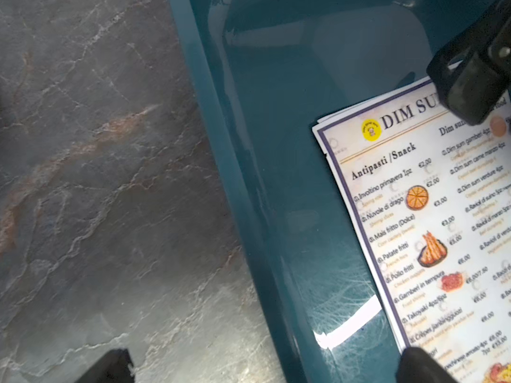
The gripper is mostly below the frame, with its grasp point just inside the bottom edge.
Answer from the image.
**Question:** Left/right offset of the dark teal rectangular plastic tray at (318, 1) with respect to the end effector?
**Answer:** My estimate is 1.4 inches to the right.

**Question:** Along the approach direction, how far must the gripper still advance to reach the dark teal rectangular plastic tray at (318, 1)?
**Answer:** Roughly 6.2 inches ahead of the tips.

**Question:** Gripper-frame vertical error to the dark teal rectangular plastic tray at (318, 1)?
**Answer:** It's 3.7 inches up in the gripper's frame.

